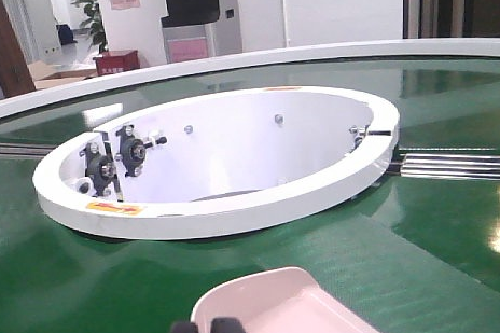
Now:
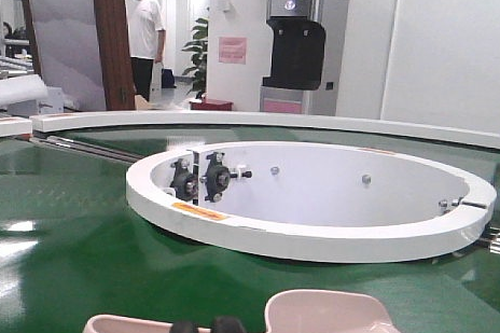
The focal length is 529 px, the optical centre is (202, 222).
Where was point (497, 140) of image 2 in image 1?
[396, 46]
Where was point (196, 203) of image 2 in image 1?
[117, 184]
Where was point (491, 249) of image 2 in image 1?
[402, 173]
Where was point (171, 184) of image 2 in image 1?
[86, 173]
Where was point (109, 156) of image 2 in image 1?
[14, 153]
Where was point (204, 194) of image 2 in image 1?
[123, 171]
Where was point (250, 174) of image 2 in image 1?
[165, 139]
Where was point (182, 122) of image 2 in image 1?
[86, 93]
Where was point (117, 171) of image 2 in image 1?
[26, 171]
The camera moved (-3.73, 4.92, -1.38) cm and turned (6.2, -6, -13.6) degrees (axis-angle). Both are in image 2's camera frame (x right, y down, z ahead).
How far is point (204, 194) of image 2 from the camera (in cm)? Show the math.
Match in image 1: (123, 171)
Lens distortion: small
Corrected for the turn = (123, 171) rotated by (-6.2, 6, 13.6) degrees = (186, 218)
Parallax in y = 218 - 194 = 24 px
Pixels from centre = 218 - 222 = -4 px
Depth = (focal length * move down - pixels from centre * move ahead) / parallax = (529 * 4.92 - (-4) * (-1.38)) / 24 = (2602.68 - 5.52) / 24 = 2597.16 / 24 = 108.2 cm
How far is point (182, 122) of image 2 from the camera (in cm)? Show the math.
Match in image 1: (86, 93)
Lens distortion: small
Corrected for the turn = (86, 93) rotated by (-6.2, 6, 13.6) degrees = (170, 137)
Parallax in y = 137 - 122 = 15 px
Pixels from centre = 137 - 222 = -85 px
Depth = (focal length * move down - pixels from centre * move ahead) / parallax = (529 * 4.92 - (-85) * (-1.38)) / 15 = (2602.68 - 117.3) / 15 = 2485.38 / 15 = 165.7 cm
